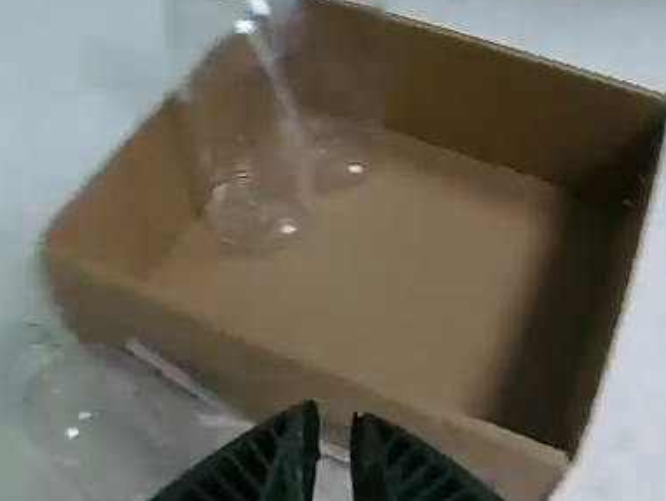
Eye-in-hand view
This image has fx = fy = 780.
please estimate depth for the spot at 33,367 11.5 inches
Distance of the spot at 210,203 from camera < 6.1 inches? no
What's the distance from my viewpoint to the spot at 518,7? 17.5 inches
How far from the camera would you say the spot at 75,348 is? 11.5 inches
whats closer to the camera the spot at 614,82 or the spot at 546,49 the spot at 614,82
What's the range from the camera to the spot at 459,302? 12.8 inches
